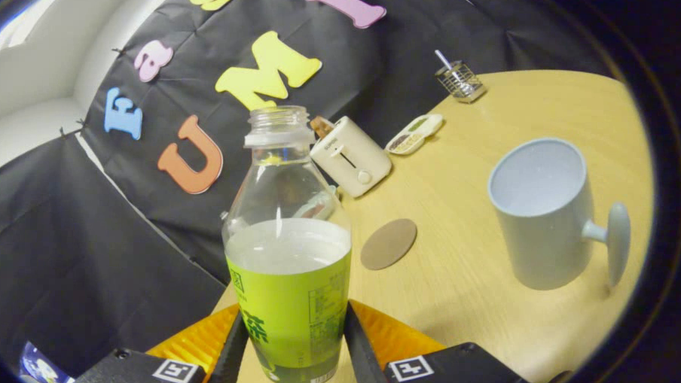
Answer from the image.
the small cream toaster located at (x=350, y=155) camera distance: 0.522 m
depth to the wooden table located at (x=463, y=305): 0.179 m
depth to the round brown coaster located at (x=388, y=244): 0.357 m
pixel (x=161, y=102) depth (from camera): 0.774 m
